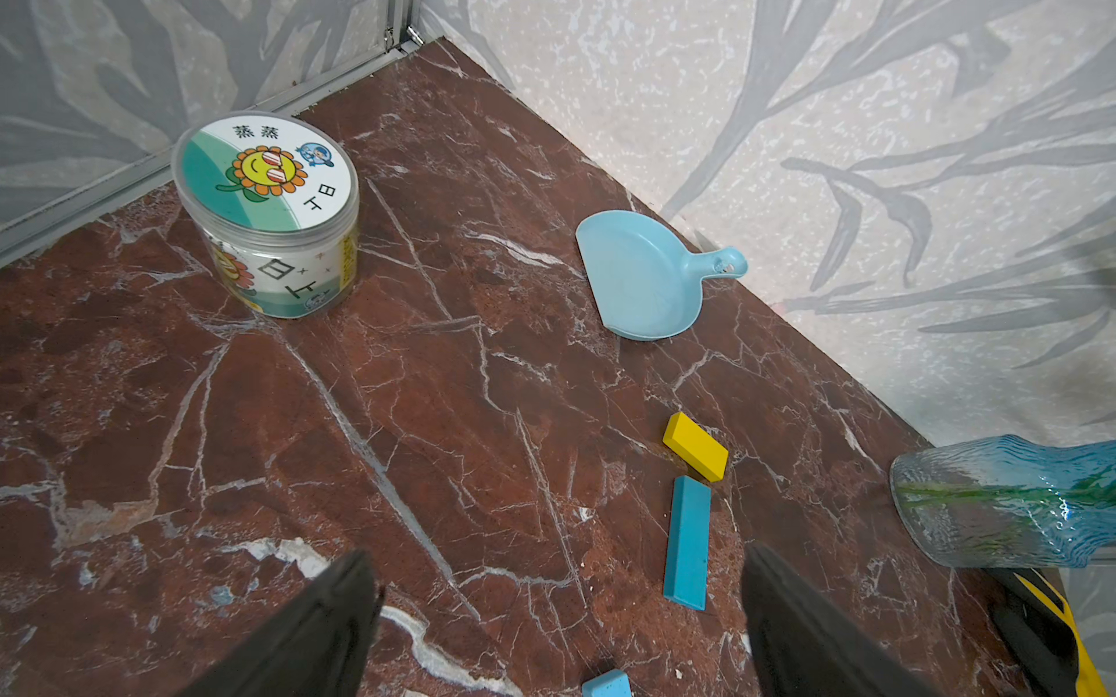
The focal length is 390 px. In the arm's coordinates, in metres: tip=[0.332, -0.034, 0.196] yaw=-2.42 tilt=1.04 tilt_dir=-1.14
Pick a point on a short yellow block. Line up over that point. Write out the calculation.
Short yellow block: at (687, 439)
Spot straight below the gripper: (424, 573)
Offset right in the picture ≈ 0.215 m
Offset up in the picture ≈ 0.100 m
Picture right, in the arm's axes = (cos(yaw), sin(yaw)) = (cos(-2.42), sin(-2.42)) = (-0.751, -0.661)
Picture up, in the arm's axes = (-sin(yaw), cos(yaw)) = (0.661, -0.751)
Move = offset right × picture right + offset up × picture up = 0.215 × (-0.751, -0.661) + 0.100 × (0.661, -0.751) = (-0.095, -0.217) m
Target = tip + move = (0.332, -0.034) + (-0.095, -0.217) = (0.237, -0.251) m
Distance to move = √((-0.095)² + (-0.217)²) = 0.237 m
Lined up already (within 0.02 m)? 0.237 ≥ 0.02, so no
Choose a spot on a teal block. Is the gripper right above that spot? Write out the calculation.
Teal block: at (687, 550)
Spot straight below the gripper: (424, 573)
Offset right in the picture ≈ 0.198 m
Offset up in the picture ≈ 0.015 m
Picture right, in the arm's axes = (cos(yaw), sin(yaw)) = (cos(-2.42), sin(-2.42)) = (-0.751, -0.661)
Picture up, in the arm's axes = (-sin(yaw), cos(yaw)) = (0.661, -0.751)
Move = offset right × picture right + offset up × picture up = 0.198 × (-0.751, -0.661) + 0.015 × (0.661, -0.751) = (-0.139, -0.142) m
Target = tip + move = (0.332, -0.034) + (-0.139, -0.142) = (0.193, -0.176) m
Distance to move = √((-0.139)² + (-0.142)²) = 0.199 m
Lined up (within 0.02 m)? 0.199 ≥ 0.02, so no
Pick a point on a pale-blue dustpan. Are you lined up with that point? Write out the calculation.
Pale-blue dustpan: at (645, 272)
Spot straight below the gripper: (424, 573)
Offset right in the picture ≈ 0.198 m
Offset up in the picture ≈ 0.279 m
Picture right, in the arm's axes = (cos(yaw), sin(yaw)) = (cos(-2.42), sin(-2.42)) = (-0.751, -0.661)
Picture up, in the arm's axes = (-sin(yaw), cos(yaw)) = (0.661, -0.751)
Move = offset right × picture right + offset up × picture up = 0.198 × (-0.751, -0.661) + 0.279 × (0.661, -0.751) = (0.036, -0.340) m
Target = tip + move = (0.332, -0.034) + (0.036, -0.340) = (0.368, -0.374) m
Distance to move = √(0.036² + (-0.340)²) = 0.342 m
Lined up (within 0.02 m)? 0.342 ≥ 0.02, so no
